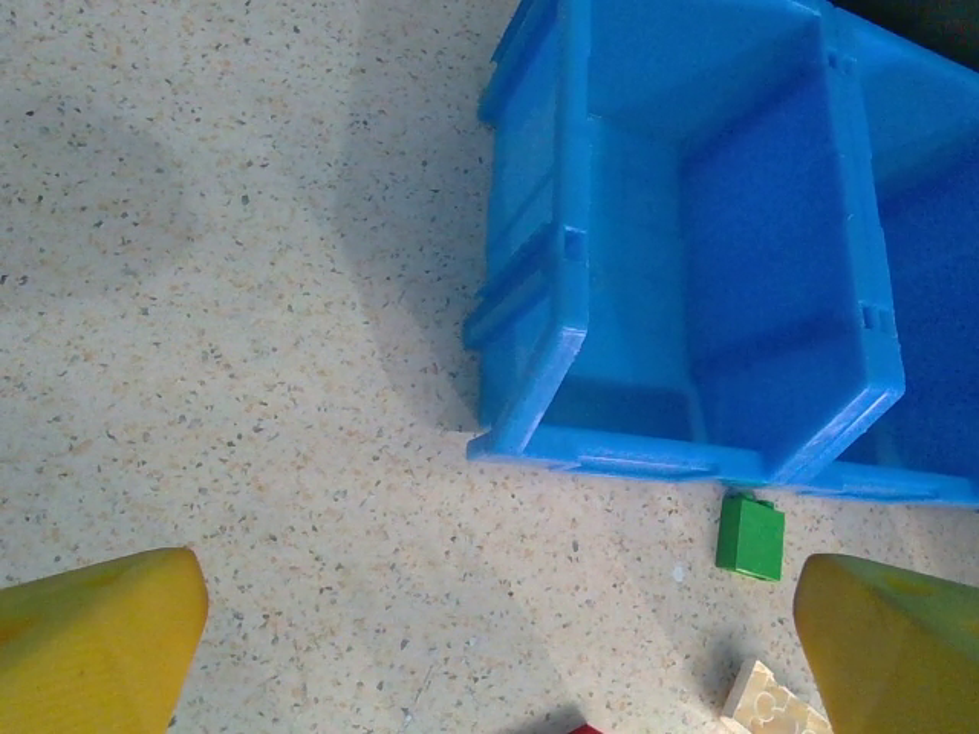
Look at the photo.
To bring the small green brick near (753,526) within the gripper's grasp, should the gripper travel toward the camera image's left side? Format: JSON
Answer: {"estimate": "no"}
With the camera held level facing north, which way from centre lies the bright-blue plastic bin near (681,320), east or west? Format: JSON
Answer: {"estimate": "east"}
